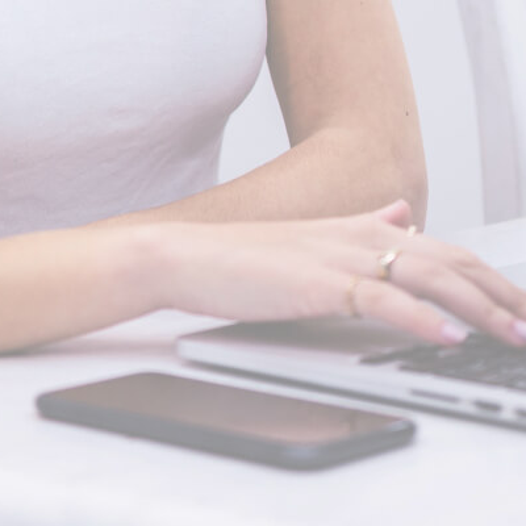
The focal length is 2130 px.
Along its longest axis, the smartphone at [228, 421] measures 12.9 cm.
Along its longest axis, the phone screen at [228, 408] measures 12.1 cm.
Measured point to point, the phone screen at [228, 408] and the smartphone at [228, 421] are 2.1 cm apart.
